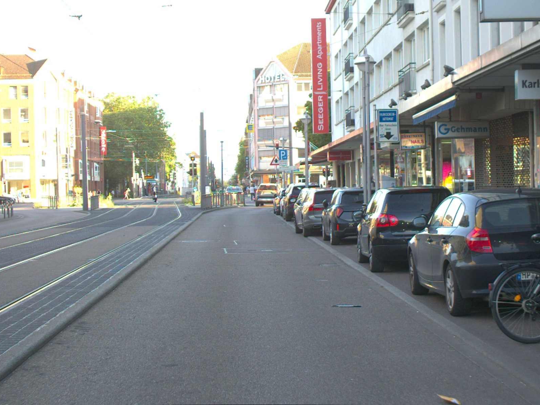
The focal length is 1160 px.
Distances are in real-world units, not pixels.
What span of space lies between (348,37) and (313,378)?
6243cm

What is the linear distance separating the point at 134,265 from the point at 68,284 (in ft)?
13.3

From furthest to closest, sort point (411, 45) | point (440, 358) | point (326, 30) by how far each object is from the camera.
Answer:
point (326, 30)
point (411, 45)
point (440, 358)

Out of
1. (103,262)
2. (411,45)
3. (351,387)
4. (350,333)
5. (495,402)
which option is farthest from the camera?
(411,45)

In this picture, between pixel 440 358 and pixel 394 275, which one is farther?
pixel 394 275

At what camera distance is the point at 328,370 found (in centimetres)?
974

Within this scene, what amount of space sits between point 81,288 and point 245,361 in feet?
24.1

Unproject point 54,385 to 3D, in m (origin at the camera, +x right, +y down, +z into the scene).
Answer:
(-1.68, 1.41, 8.96)

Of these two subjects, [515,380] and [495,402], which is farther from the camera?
[515,380]

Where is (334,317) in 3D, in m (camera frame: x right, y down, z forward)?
(0.76, 1.35, 13.70)

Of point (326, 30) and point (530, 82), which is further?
point (326, 30)

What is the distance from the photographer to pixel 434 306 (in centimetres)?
1475

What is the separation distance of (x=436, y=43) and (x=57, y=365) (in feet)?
103

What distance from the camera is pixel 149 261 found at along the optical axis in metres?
22.8

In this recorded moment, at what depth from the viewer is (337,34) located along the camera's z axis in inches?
2991

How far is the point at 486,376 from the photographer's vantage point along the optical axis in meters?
9.52

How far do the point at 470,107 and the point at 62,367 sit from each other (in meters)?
20.9

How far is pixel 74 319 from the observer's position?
12.7 meters

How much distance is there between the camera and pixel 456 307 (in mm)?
13251

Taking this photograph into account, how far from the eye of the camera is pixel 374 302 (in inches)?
615

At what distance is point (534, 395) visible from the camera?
8.70 metres

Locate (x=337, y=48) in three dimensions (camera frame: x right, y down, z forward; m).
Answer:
(4.43, -10.01, 75.89)

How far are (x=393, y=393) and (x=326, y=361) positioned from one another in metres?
1.61
